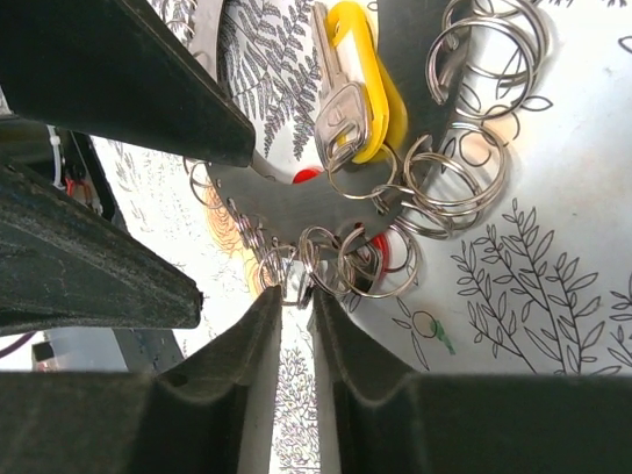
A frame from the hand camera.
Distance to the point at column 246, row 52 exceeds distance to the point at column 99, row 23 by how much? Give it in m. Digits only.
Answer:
0.063
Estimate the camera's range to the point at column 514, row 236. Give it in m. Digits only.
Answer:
0.109
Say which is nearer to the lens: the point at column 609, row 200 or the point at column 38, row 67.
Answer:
point at column 609, row 200
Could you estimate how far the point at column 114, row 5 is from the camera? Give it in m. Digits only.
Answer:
0.108
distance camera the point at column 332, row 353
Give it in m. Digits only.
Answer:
0.089
